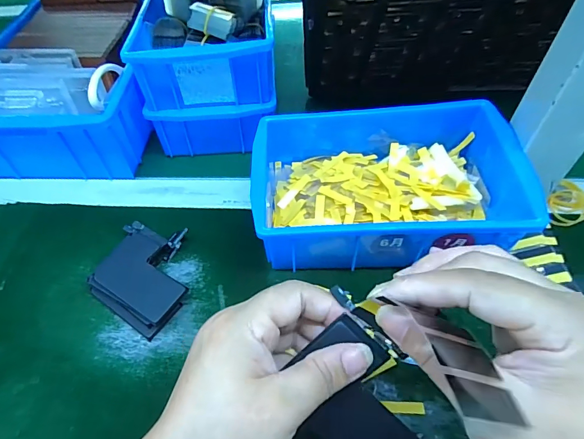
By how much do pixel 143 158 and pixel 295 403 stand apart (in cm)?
34.7

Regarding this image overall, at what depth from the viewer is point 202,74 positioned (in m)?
0.35

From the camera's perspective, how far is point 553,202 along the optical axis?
364mm

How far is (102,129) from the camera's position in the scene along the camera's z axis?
34.5 cm

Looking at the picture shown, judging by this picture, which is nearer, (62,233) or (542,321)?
(542,321)

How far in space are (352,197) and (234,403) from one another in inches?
8.59

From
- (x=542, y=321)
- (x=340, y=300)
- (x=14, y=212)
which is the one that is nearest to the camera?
(x=542, y=321)

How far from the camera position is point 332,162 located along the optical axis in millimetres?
366

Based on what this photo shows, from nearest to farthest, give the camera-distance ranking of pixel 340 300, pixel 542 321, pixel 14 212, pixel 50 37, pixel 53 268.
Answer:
pixel 542 321 → pixel 340 300 → pixel 53 268 → pixel 14 212 → pixel 50 37

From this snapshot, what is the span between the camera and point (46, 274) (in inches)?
12.67

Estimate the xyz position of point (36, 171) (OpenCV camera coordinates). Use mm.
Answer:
(-281, -52, 396)

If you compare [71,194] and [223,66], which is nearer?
[223,66]

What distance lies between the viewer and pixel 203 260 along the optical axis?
13.13 inches

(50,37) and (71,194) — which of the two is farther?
(50,37)

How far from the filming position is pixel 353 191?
338 millimetres

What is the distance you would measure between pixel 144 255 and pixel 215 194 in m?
0.10

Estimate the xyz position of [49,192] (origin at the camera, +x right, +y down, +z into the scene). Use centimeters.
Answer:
(-26.3, -2.9, 39.1)

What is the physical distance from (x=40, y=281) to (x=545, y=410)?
1.173 feet

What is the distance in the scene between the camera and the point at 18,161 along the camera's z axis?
0.38 m

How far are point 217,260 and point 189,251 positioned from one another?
2.9 cm

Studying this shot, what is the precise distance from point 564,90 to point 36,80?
1.479 ft

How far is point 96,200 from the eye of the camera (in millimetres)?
375

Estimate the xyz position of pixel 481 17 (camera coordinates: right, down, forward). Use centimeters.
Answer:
(14.9, -16.0, 33.5)
